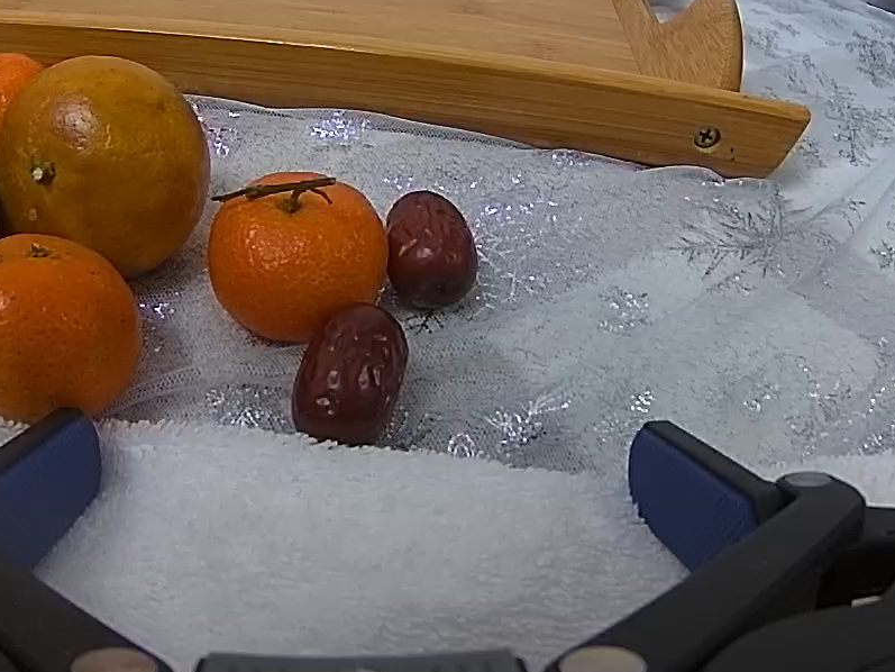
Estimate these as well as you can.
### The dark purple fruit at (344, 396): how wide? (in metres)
Around 0.02m across.

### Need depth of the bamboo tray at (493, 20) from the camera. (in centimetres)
Close to 33cm.

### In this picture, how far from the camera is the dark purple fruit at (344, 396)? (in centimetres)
Around 16cm.

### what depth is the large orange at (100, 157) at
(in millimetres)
It's 177mm away.

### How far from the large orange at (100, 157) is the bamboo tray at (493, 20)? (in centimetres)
About 20cm, straight-line.

